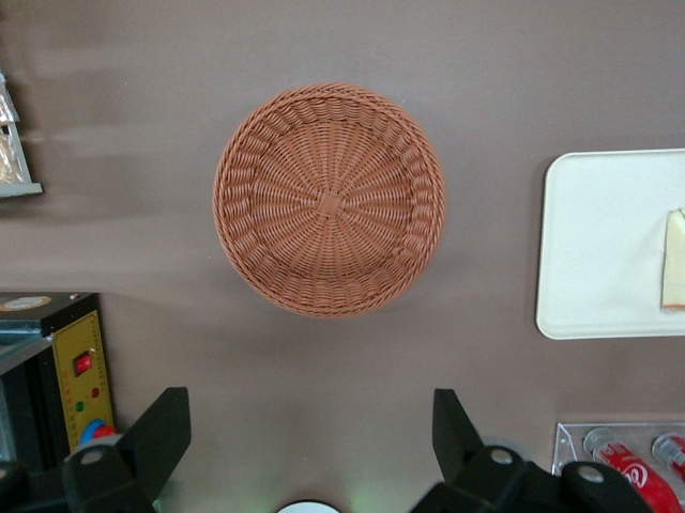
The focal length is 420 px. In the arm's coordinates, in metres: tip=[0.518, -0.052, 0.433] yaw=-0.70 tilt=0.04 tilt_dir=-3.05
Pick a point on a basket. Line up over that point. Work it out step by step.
Basket: pixel (329, 184)
Where the gripper would land: (342, 241)
Gap right in the image ≈ -0.017 m
Gap up in the image ≈ 0.079 m
Image right, in the arm's axes = (cos(yaw), sin(yaw)) = (cos(-0.70), sin(-0.70)) = (0.765, -0.644)
Image up, in the arm's axes = (-sin(yaw), cos(yaw)) = (0.644, 0.765)
Move = gap right × image right + gap up × image up = -0.017 × (0.765, -0.644) + 0.079 × (0.644, 0.765) = (0.038, 0.071) m
Target = tip + move = (0.518, -0.052) + (0.038, 0.071) = (0.556, 0.019) m
Distance to move = √(0.038² + 0.071²) = 0.081 m
Lined up already (within 0.02 m)? 0.081 ≥ 0.02, so no
